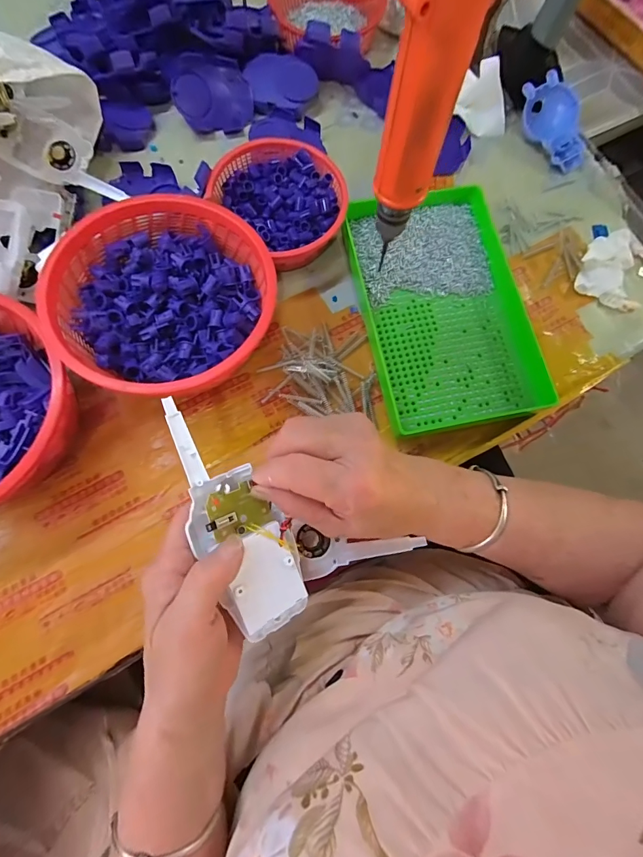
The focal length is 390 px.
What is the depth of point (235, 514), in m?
0.241
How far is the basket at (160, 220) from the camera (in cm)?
34.9
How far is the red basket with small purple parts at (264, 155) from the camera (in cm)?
39.7
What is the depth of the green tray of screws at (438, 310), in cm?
38.5
